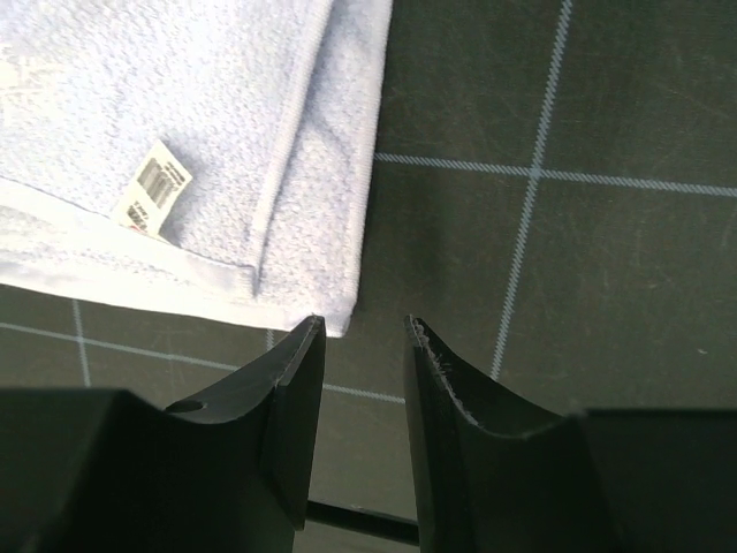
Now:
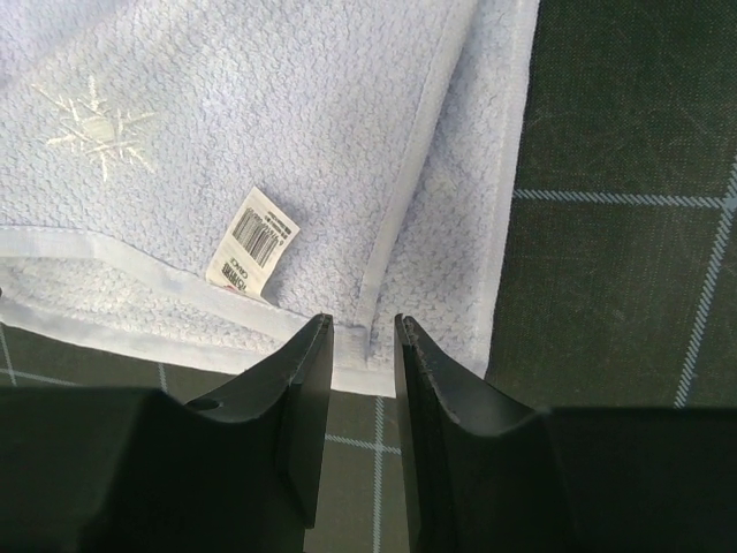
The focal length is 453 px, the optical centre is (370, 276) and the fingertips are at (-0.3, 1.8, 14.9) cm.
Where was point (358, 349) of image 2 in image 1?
[247, 285]
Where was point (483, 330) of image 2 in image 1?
[351, 271]
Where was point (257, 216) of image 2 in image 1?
[158, 165]
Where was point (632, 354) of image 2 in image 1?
[467, 293]
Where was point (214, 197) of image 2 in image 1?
[123, 147]
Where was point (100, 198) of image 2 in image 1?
[2, 143]
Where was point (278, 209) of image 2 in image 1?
[176, 159]
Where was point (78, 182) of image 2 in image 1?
out of view
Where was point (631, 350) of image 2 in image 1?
[466, 290]
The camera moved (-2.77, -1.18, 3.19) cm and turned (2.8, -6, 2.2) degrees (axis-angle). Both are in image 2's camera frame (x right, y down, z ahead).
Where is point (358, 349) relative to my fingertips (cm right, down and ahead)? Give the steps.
Match in image 1: (247, 285)
Lens distortion: small
With the camera's turn undone = (247, 285) rotated by (-2.8, 6, -2.2) degrees = (297, 310)
Disparity in x = 297 - 358 = -61 px
Pixels from centre = 297 - 370 = -73 px
Depth = (focal length * move right - pixels from centre * move ahead) / disparity = (453 * (-2.77) - (-73) * 3.19) / (-61) = (-1254.81 - (-232.87)) / (-61) = -1021.94 / (-61) = 16.8 cm
Right of the camera = (x - centre x) * depth / focal length = (358 - 370) * 16.8 / 453 = -0.4 cm
Down from the camera = (y - centre y) * depth / focal length = (349 - 276) * 16.8 / 453 = 2.7 cm
From the fingertips = (right, down, depth) - fingertips = (-0.4, 2.7, 16.8) - (-0.3, 1.8, 14.9) = (-0.1, 0.9, 1.9) cm
Is that point where the fingertips would close? no
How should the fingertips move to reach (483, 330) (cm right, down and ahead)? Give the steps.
Match in image 1: (351, 271)
Lens distortion: small
With the camera's turn undone = (351, 271) rotated by (-2.8, 6, -2.2) degrees = (399, 293)
Disparity in x = 399 - 483 = -84 px
Pixels from centre = 399 - 370 = 29 px
Depth = (focal length * move right - pixels from centre * move ahead) / disparity = (453 * (-2.77) - 29 * 3.19) / (-84) = (-1254.81 - 92.51) / (-84) = -1347.32 / (-84) = 16.0 cm
Right of the camera = (x - centre x) * depth / focal length = (483 - 370) * 16.0 / 453 = 4.0 cm
Down from the camera = (y - centre y) * depth / focal length = (330 - 276) * 16.0 / 453 = 1.9 cm
From the fingertips = (right, down, depth) - fingertips = (4.0, 1.9, 16.0) - (-0.3, 1.8, 14.9) = (4.3, 0.1, 1.1) cm
Is that point where the fingertips would close? maybe
